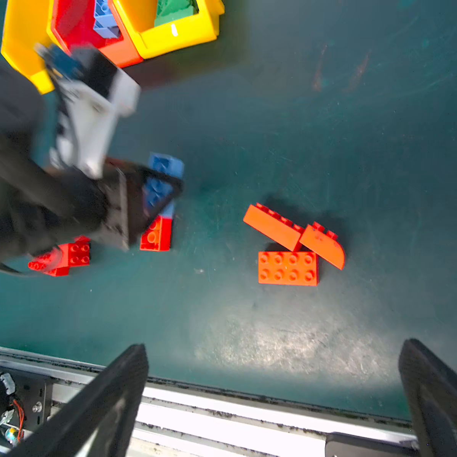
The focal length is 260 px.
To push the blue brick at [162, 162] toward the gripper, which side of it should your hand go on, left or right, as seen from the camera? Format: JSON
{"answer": "left"}
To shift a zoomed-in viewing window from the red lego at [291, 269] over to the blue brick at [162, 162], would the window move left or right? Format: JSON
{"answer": "left"}
